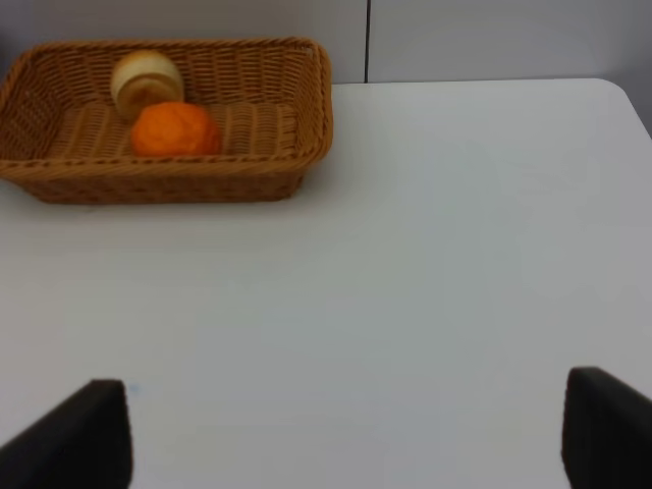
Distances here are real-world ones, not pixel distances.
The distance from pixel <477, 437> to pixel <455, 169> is ten inches.
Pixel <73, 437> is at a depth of four inches.
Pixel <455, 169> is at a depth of twenty-three inches.
